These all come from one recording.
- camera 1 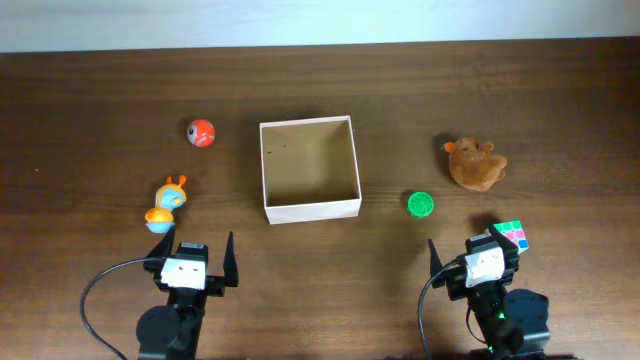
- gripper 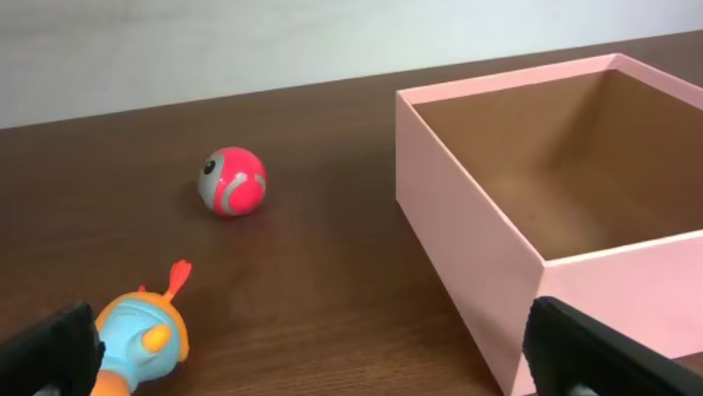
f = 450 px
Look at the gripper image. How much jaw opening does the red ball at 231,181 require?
2 in
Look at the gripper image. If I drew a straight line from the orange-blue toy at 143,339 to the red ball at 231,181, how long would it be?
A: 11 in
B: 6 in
B: 6 in
